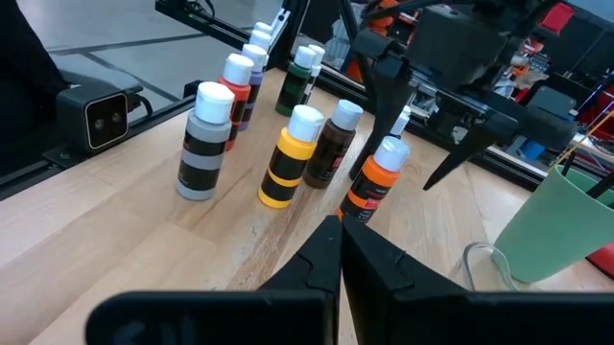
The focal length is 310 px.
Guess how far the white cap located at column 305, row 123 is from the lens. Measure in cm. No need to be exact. ~25 centimetres
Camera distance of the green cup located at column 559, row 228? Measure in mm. ~308 millimetres
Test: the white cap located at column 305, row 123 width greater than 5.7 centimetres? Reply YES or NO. NO
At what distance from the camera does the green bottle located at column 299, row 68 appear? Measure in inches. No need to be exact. ~17 inches
